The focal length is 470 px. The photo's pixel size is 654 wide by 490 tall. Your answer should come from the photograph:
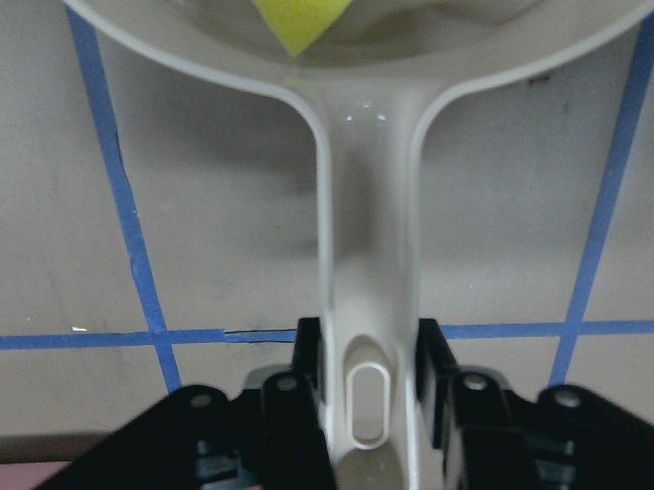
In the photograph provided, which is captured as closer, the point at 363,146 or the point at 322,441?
the point at 322,441

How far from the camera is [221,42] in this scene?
0.169 m

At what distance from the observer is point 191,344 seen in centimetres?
26.7

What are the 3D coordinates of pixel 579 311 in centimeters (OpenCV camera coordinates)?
(13.7, 3.8, 26.0)

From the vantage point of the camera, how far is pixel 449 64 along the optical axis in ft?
0.537

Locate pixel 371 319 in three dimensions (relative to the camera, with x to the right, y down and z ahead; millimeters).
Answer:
(14, 26, 161)

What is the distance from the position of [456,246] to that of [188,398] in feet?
0.566

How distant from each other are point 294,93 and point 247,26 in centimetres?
4.5

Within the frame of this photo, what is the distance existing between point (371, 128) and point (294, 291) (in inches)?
4.54

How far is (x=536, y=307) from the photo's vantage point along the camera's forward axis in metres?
0.258

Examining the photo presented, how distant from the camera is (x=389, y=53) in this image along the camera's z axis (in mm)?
173

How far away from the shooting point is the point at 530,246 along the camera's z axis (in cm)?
24.3

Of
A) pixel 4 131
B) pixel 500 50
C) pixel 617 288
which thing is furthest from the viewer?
pixel 617 288

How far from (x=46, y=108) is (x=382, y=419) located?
0.196 metres

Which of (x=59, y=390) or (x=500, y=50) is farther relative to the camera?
(x=59, y=390)

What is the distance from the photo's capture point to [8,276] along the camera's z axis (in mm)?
247

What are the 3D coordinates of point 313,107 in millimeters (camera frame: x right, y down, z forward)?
(-6, -43, 149)

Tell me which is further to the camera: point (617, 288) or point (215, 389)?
point (617, 288)

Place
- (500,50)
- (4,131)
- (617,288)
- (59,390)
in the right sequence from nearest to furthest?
(500,50) → (4,131) → (617,288) → (59,390)

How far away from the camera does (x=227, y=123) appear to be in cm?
21.6

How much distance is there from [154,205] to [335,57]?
0.384 ft

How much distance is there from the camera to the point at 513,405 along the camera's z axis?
10.6cm

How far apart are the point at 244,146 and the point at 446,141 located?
9.4 cm
